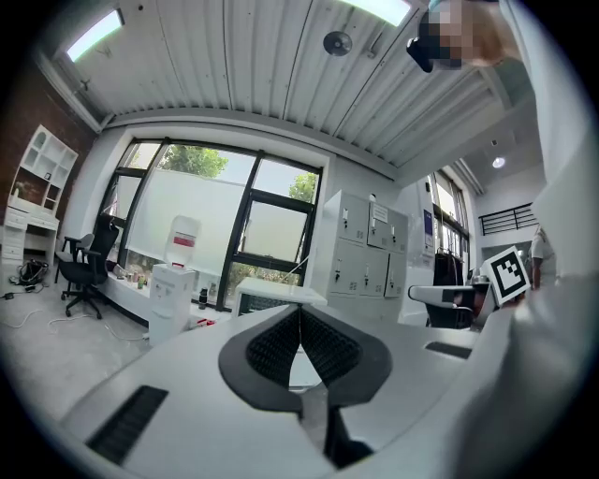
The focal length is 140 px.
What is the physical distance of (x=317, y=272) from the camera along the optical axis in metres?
1.334

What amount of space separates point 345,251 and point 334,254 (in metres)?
0.109

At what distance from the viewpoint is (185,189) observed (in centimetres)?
164.0

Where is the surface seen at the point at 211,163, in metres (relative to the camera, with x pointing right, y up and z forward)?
(-1.303, 1.100, 1.772)

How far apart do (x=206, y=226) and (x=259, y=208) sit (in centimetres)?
75.3

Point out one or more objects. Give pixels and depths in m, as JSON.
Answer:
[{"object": "oven", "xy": [272, 297], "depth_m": 0.584}]

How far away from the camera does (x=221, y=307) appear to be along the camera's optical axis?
1456 millimetres

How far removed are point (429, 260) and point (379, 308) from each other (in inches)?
70.08

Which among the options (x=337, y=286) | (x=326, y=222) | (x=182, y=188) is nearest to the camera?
(x=337, y=286)

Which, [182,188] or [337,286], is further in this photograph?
[182,188]

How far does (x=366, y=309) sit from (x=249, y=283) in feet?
3.425

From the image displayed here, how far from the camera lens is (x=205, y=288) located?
140.2cm

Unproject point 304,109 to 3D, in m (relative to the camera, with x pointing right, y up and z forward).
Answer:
(0.073, 1.601, 1.427)

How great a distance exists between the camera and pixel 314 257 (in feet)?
4.975

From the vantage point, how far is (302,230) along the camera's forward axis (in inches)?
78.81

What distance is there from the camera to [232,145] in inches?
71.54

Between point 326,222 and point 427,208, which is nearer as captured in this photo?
point 326,222

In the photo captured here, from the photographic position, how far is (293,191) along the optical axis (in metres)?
1.993
